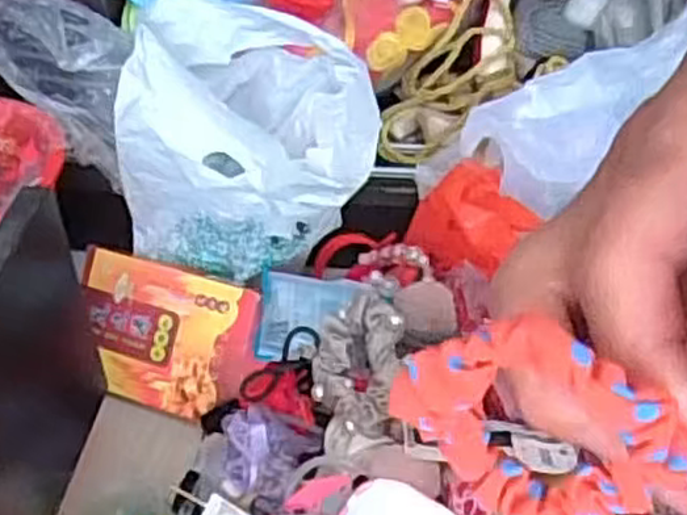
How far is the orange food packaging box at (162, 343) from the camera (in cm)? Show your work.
Edge pixels: (88, 318), (260, 318)
Actual size ≈ 12.5 cm
Apparent size = 260 − 88 = 172 px
Focal length ≈ 910 px
Depth = focal length × actual size / apparent size = 910 × 12.5 / 172 = 66.1 cm
